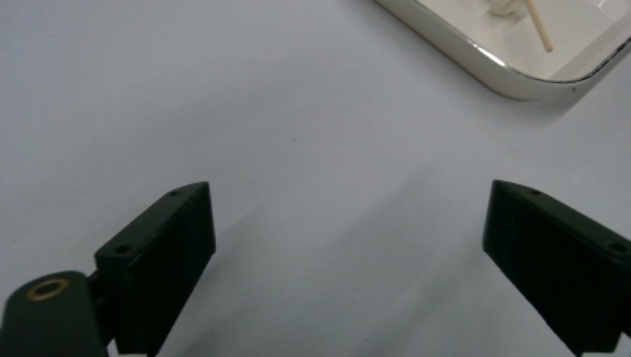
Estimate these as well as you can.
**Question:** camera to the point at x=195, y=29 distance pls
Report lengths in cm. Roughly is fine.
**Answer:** Roughly 16 centimetres from the viewpoint.

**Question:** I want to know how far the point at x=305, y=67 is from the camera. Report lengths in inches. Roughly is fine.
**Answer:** I'd estimate 6 inches.

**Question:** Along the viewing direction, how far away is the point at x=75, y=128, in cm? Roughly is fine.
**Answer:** Roughly 13 centimetres.

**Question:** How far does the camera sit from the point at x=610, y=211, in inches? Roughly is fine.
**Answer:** Depth: 5 inches.

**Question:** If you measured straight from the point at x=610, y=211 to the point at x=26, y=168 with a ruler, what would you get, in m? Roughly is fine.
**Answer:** About 0.23 metres.

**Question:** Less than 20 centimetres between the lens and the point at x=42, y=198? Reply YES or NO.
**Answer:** YES

